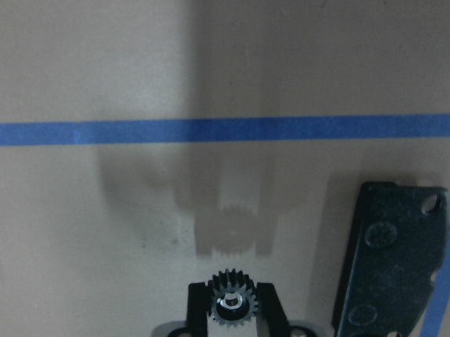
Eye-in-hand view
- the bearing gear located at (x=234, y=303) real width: 0.018 m
